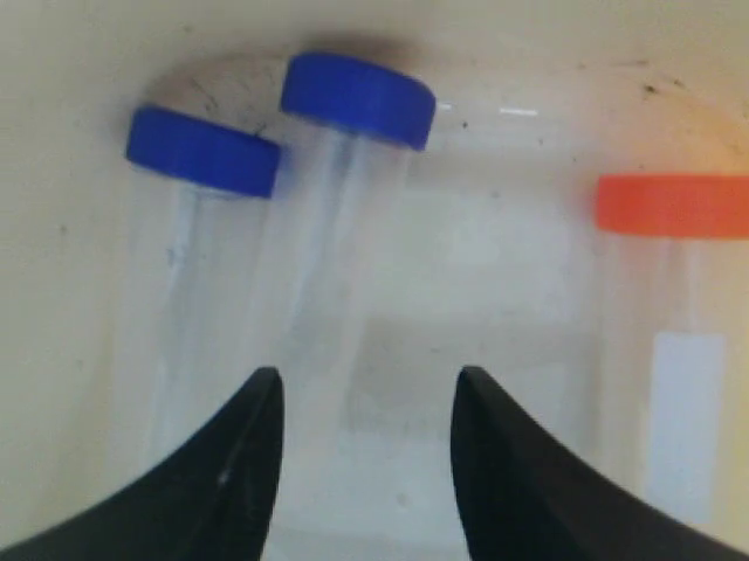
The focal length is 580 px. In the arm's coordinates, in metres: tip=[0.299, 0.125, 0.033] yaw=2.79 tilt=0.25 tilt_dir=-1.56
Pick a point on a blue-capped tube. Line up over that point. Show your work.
Blue-capped tube: at (334, 258)
Going straight down, the gripper lands at: (379, 363)
Offset right in the picture ≈ -0.012 m
Offset up in the picture ≈ 0.027 m
Picture right, in the arm's axes = (cos(yaw), sin(yaw)) = (cos(2.79), sin(2.79)) = (-0.939, 0.344)
Picture up, in the arm's axes = (-sin(yaw), cos(yaw)) = (-0.344, -0.939)
Move = offset right × picture right + offset up × picture up = -0.012 × (-0.939, 0.344) + 0.027 × (-0.344, -0.939) = (0.002, -0.029) m
Target = tip + move = (0.299, 0.125) + (0.002, -0.029) = (0.301, 0.096) m
Distance to move = √(0.002² + (-0.029)²) = 0.029 m
Lined up to begin with (within 0.02 m)? 0.029 ≥ 0.02, so no
